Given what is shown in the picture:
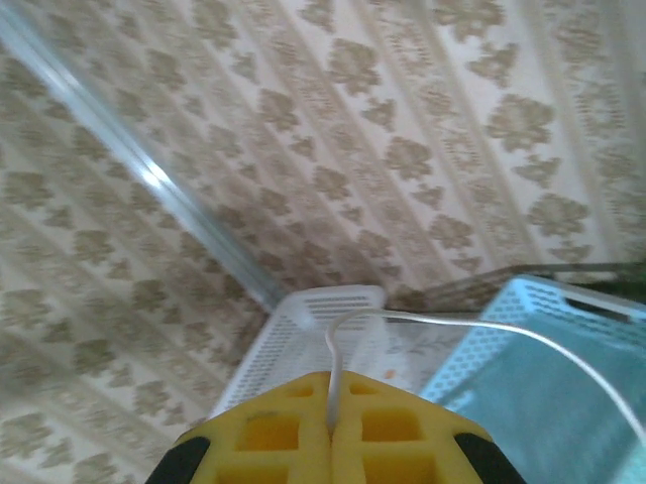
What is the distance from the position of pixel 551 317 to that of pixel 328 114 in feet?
1.35

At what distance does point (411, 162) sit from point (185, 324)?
1.858 ft

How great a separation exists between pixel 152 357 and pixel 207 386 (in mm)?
136

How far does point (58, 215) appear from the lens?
0.67 m

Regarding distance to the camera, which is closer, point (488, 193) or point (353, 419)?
point (353, 419)

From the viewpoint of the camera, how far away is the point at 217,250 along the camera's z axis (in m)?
0.87

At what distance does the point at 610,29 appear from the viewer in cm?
33.0

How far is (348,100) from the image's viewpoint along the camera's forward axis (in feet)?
1.62

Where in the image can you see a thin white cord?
(485,325)

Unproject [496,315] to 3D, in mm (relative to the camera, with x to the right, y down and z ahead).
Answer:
(233, 100, 537)

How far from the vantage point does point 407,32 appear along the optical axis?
1.328 feet

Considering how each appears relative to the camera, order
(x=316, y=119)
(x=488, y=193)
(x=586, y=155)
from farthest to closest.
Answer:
(x=316, y=119) → (x=488, y=193) → (x=586, y=155)

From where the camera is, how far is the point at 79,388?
26.11 inches

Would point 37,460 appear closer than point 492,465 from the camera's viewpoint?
No

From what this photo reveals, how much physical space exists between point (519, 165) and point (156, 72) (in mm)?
539

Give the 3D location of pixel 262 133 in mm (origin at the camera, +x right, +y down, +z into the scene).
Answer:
(-96, -166, 603)

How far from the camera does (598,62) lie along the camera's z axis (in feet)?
1.15

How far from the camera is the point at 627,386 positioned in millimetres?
441
